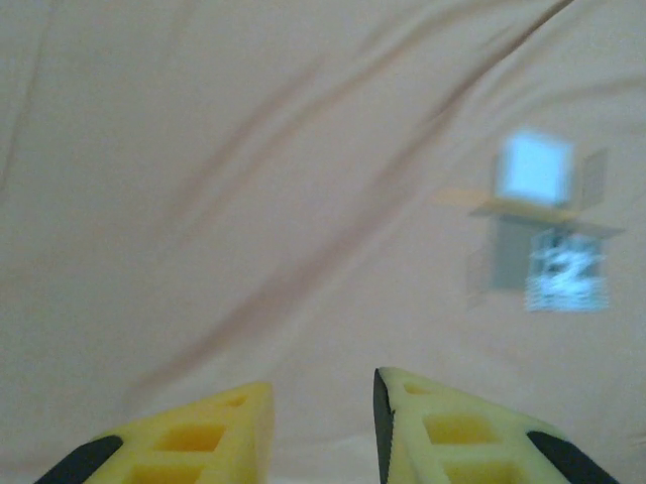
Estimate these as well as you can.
Which is the more distant of point (x=72, y=151) and point (x=401, y=294)?
=> Point (x=401, y=294).
I'd like to know the distance between point (x=321, y=87) and point (x=501, y=369). No need to be exact. Say it as you would aloud.
=> Nine inches.
Guess how far point (x=321, y=87) is from the lens. No need to be exact. Say it as you would aloud.
=> Eight inches.
